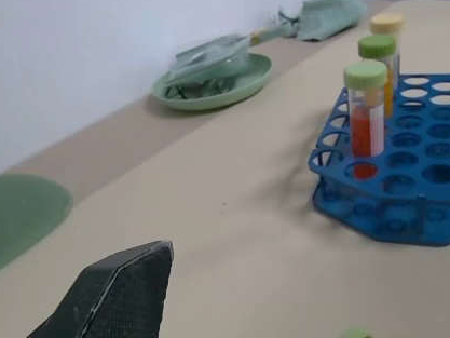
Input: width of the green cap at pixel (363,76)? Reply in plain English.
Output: Something like 3.3 cm.
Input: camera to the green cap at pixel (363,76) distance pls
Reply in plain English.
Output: The camera is 32.4 cm from the green cap at pixel (363,76).
